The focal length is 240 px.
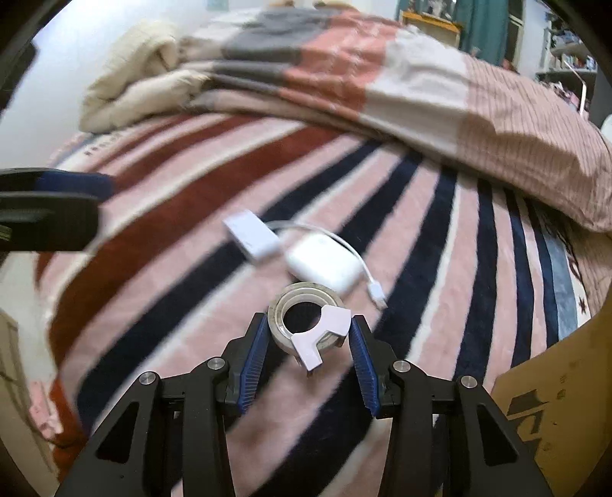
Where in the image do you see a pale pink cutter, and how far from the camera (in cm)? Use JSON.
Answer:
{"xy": [335, 320], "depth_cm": 10.8}

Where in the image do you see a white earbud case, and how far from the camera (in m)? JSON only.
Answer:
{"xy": [325, 263], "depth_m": 0.167}

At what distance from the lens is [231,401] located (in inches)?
2.43

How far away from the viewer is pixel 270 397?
122 millimetres

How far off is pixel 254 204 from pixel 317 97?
0.881 ft

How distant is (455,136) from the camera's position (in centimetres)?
27.3

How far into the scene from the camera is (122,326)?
13.3cm

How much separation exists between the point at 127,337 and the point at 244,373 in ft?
0.404

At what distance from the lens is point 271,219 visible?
0.697 ft

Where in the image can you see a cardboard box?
(555, 401)

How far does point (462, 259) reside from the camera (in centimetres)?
20.1

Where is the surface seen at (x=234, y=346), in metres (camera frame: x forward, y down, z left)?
(0.090, 0.035, 0.029)

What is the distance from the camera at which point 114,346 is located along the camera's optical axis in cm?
12.3

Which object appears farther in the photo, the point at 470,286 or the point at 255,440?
the point at 470,286

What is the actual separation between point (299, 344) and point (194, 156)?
298 millimetres

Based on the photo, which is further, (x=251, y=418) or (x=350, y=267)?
(x=350, y=267)

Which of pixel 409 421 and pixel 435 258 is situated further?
pixel 435 258

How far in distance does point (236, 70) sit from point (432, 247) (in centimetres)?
49.2

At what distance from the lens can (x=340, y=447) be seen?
104 mm

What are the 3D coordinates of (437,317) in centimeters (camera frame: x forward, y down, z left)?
(16.0, 4.5, -10.3)

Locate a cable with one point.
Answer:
[377,294]
